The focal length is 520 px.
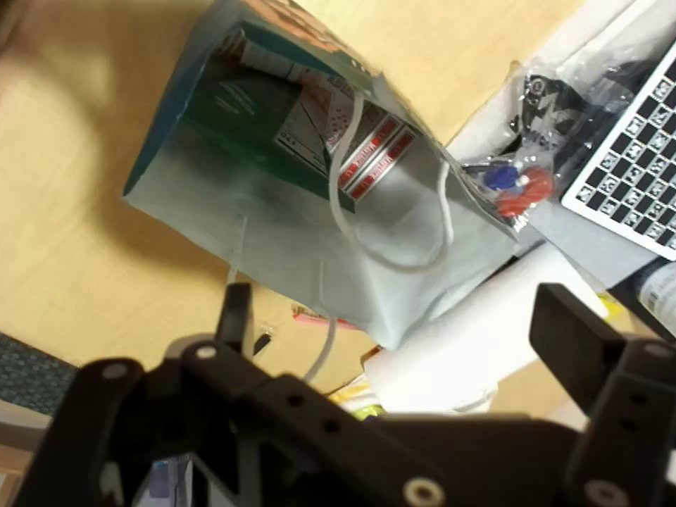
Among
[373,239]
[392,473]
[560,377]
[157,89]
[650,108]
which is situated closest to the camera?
[392,473]

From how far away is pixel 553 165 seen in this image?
55.8 cm

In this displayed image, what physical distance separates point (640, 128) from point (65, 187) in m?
0.59

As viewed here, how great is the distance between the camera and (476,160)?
0.56 meters

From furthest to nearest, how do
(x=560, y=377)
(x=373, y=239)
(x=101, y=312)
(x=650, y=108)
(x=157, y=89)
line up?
(x=101, y=312)
(x=650, y=108)
(x=157, y=89)
(x=373, y=239)
(x=560, y=377)

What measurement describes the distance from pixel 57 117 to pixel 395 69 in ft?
1.10

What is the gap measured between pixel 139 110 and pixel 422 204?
0.962 ft

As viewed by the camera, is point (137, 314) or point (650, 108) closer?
point (650, 108)

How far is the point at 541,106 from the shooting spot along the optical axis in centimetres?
52.2

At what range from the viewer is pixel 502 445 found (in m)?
0.09

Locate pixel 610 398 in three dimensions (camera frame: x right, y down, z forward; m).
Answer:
(0.048, 0.026, 0.095)

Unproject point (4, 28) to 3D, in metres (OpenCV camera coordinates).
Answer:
(-0.737, -0.499, 1.094)

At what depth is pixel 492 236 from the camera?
1.136 feet

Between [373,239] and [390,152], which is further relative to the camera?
[390,152]

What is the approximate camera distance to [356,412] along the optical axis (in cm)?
74.5

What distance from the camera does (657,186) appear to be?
0.58m

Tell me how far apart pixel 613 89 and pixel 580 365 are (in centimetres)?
48.3

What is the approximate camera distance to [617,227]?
59.5 cm

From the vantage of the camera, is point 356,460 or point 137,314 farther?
point 137,314

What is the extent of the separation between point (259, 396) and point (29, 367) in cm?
115.1

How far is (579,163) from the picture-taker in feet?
1.83

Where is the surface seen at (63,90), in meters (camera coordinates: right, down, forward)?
(-0.263, -0.156, 0.477)

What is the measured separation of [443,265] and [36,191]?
0.43m
